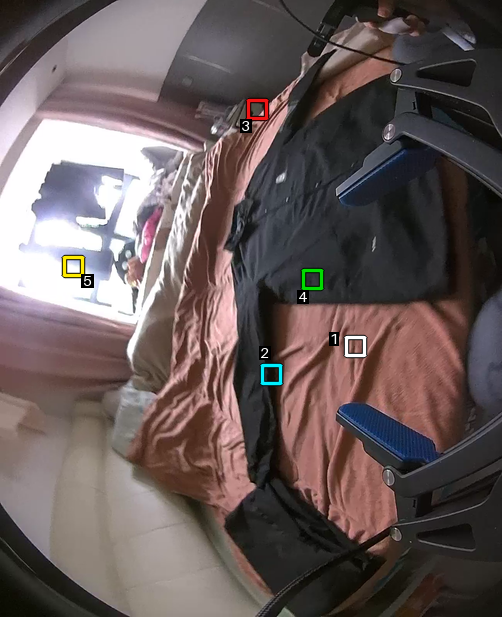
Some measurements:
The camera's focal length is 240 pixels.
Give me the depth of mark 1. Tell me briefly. Relative to the camera, mark 1 sits at a depth of 12 inches.
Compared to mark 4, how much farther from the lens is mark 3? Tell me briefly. Relative to mark 4, mark 3 is further back by 40 inches.
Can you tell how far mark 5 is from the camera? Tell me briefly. The estimated depth of mark 5 from the camera is 59 inches.
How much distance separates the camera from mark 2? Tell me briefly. Along the camera's viewing axis, mark 2 is 18 inches out.
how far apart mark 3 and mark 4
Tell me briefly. The distance of mark 3 from mark 4 is about 73 inches.
